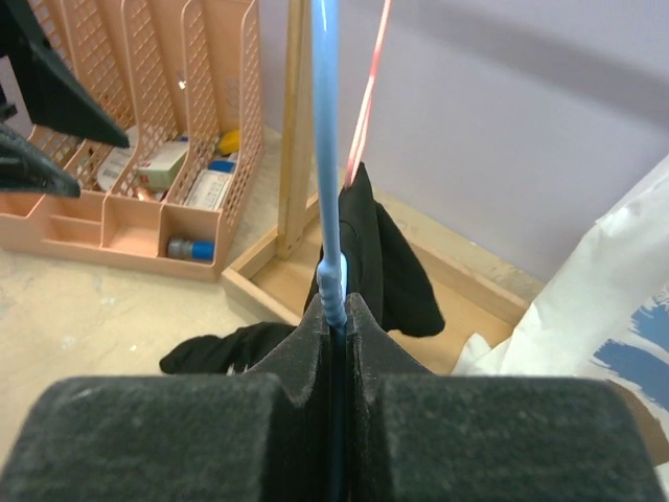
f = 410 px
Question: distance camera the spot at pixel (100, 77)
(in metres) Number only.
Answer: 0.659

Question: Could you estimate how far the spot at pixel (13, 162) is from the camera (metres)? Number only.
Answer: 0.253

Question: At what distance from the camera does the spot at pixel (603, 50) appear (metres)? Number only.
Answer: 0.452

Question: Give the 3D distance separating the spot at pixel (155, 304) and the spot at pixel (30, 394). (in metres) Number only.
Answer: 0.173

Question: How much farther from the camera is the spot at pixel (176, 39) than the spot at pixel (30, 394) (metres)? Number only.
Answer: 0.140

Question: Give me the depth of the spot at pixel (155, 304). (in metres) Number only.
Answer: 0.577

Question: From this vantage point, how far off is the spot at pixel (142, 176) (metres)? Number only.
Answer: 0.639

